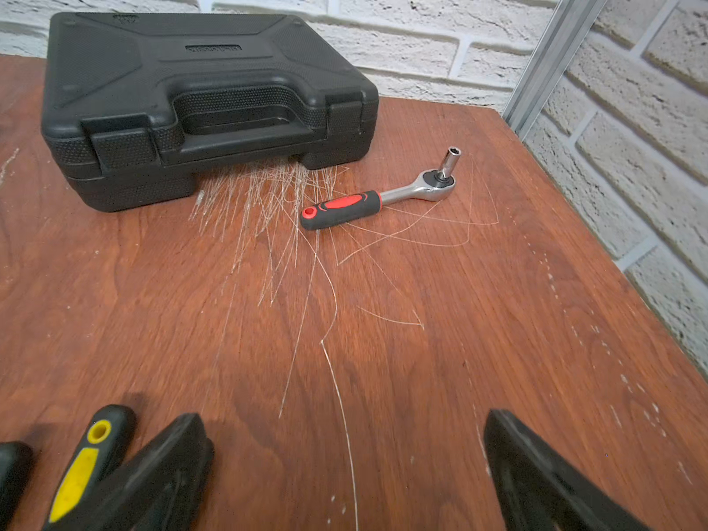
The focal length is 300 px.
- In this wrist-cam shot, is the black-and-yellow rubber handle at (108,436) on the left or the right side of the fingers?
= left
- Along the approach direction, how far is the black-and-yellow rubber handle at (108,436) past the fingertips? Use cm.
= 1.6
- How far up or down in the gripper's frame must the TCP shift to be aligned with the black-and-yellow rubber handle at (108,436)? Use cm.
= 2.6 down
